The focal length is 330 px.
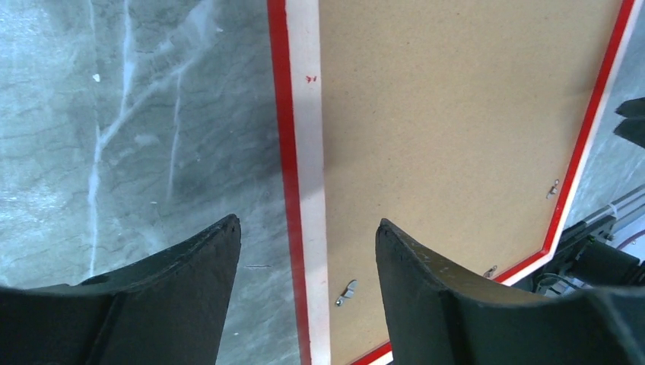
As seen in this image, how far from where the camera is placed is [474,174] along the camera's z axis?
0.896ft

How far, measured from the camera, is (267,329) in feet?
0.735

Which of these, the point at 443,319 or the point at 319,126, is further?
the point at 319,126

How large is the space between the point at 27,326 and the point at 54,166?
0.364 ft

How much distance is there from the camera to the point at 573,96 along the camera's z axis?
0.306 m

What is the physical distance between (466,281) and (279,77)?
0.124 metres

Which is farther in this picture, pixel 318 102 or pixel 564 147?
pixel 564 147

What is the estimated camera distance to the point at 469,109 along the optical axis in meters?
0.237

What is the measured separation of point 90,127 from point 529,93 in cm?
30.3

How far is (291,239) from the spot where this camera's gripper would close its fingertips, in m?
0.057

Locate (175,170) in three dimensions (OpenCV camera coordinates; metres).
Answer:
(-0.069, -0.007, 0.154)

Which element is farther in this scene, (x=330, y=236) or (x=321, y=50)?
(x=330, y=236)

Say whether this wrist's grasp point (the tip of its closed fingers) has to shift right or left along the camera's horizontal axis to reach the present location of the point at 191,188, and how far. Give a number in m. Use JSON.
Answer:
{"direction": "left", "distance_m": 0.058}

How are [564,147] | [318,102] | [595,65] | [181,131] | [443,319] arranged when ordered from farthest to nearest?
[564,147], [595,65], [318,102], [181,131], [443,319]

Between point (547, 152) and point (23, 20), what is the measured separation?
38.7 cm

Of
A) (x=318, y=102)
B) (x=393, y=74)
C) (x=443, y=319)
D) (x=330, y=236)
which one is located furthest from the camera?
(x=330, y=236)

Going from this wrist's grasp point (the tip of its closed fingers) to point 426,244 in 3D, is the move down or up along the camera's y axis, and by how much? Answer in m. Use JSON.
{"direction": "down", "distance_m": 0.032}

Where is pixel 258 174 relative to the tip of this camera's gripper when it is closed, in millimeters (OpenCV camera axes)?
(-28, -23, 27)

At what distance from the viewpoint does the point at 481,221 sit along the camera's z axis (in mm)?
308

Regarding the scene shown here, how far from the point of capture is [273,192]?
0.609 feet

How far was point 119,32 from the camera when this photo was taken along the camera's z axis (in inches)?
4.89

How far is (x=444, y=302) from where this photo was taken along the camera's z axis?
0.067 meters

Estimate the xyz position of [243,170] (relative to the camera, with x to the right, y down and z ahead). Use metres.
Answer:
(-0.041, -0.007, 0.172)

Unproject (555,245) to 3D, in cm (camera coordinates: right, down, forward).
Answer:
(28.9, 7.5, 40.1)

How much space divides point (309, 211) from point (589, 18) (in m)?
0.288

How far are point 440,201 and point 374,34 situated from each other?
0.472 feet

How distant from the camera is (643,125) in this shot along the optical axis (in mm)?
239
